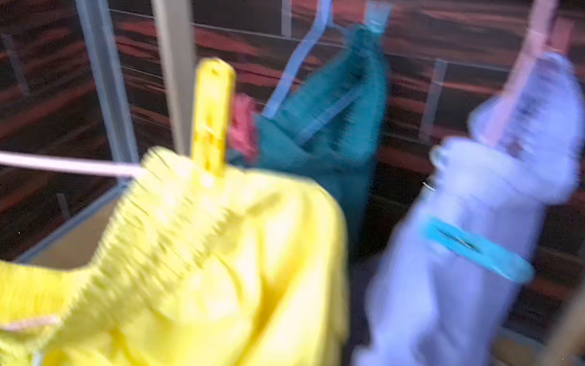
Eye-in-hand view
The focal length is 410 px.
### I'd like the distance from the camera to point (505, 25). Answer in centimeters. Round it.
53

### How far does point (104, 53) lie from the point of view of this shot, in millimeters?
863

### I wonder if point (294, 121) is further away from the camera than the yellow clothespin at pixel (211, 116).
Yes

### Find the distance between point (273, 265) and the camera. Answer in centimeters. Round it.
21

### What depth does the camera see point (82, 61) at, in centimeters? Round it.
84

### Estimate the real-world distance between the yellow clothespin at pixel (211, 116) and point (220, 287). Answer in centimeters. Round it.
8

